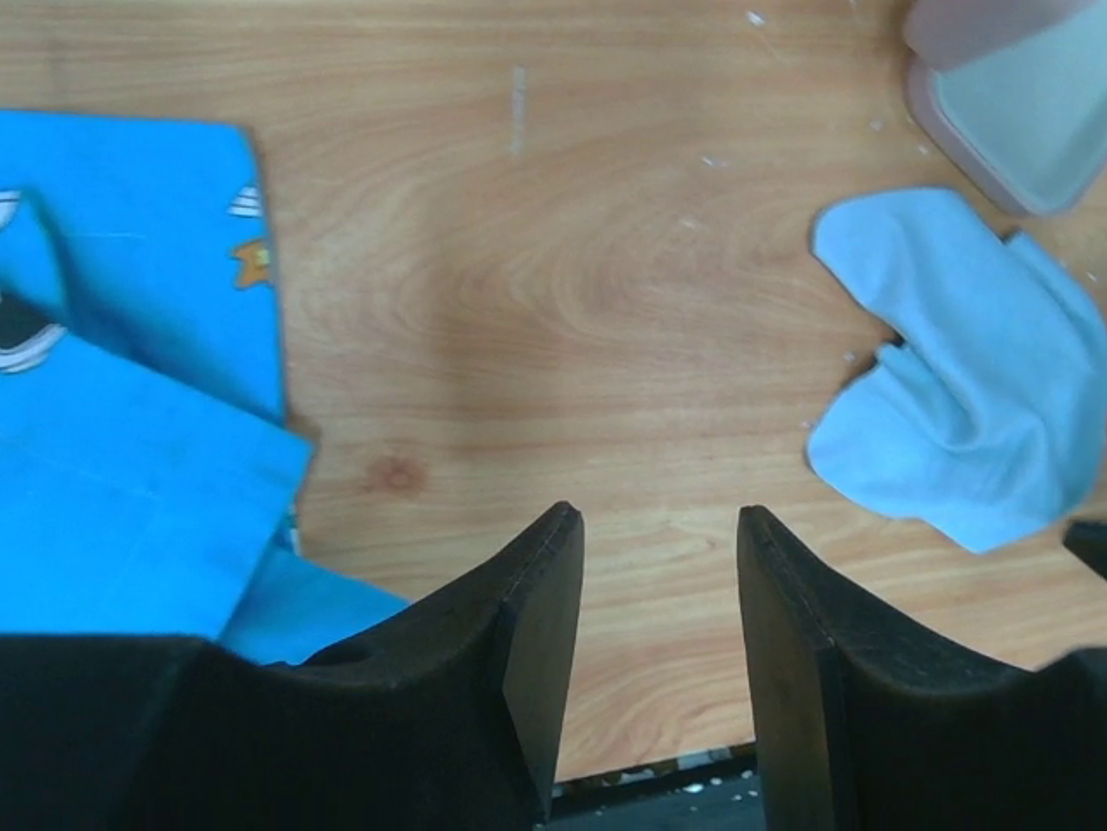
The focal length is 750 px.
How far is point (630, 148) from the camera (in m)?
0.205
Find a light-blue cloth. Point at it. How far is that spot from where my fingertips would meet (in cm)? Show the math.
Where the fingertips would meet: at (656, 516), depth ≈ 14.9 cm
Light-blue cloth: at (960, 437), depth ≈ 25.3 cm
Forward = object depth - fingertip depth = 25.3 - 14.9 = 10.4 cm
Right of the fingertips ≈ 10.3 cm
Down from the fingertips ≈ -1.4 cm
Straight-line distance = sqrt(forward^2 + right^2 + down^2) = sqrt(10.4^2 + 10.3^2 + (-1.4)^2) = 14.7 cm
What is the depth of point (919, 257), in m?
0.234
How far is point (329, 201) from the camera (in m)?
0.189
